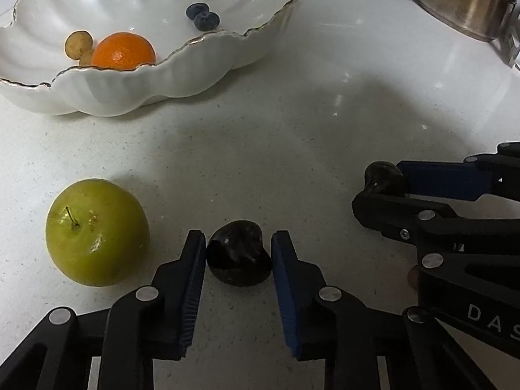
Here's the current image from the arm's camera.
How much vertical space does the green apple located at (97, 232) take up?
about 44 mm
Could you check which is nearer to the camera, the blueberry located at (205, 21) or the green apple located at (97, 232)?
the green apple
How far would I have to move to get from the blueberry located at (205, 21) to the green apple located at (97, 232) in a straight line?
about 206 mm
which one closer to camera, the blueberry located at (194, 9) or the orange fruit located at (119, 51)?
the orange fruit
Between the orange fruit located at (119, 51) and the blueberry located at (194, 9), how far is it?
about 119 mm
